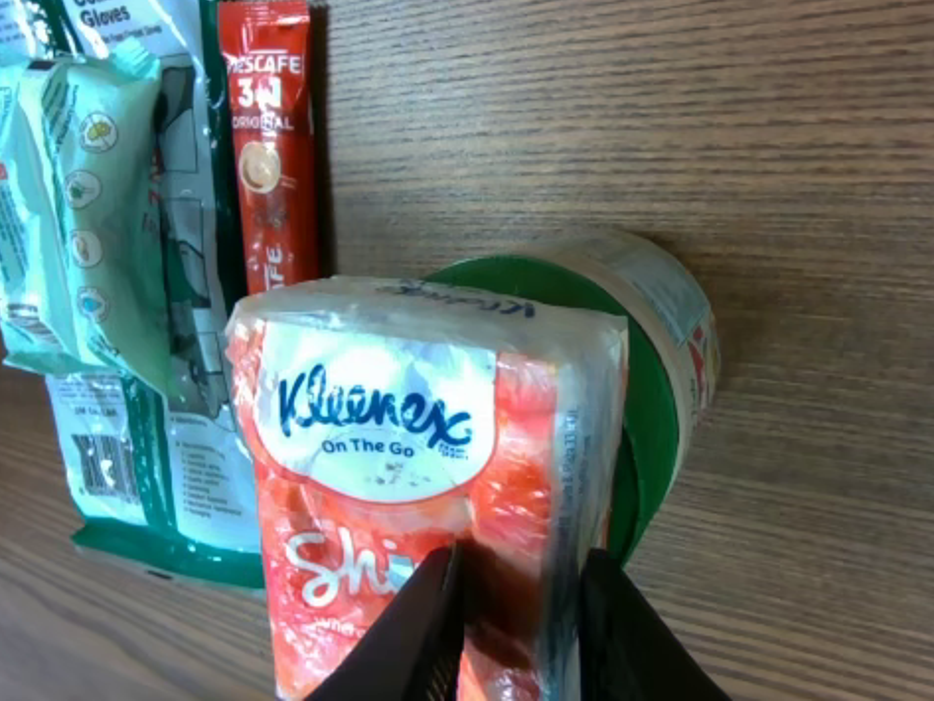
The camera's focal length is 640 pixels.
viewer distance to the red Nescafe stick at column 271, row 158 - 20.6cm
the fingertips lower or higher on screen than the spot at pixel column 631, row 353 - lower
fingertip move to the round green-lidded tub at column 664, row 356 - right 2.7cm, then up 2.0cm, then forward 3.5cm
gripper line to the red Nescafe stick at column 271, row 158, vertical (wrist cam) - up 4.0cm
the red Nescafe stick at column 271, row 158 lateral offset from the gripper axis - left 8.1cm
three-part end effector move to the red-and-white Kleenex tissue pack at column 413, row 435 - left 1.4cm, then up 2.6cm, then back 0.1cm
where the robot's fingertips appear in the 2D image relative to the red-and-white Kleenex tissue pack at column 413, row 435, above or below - below
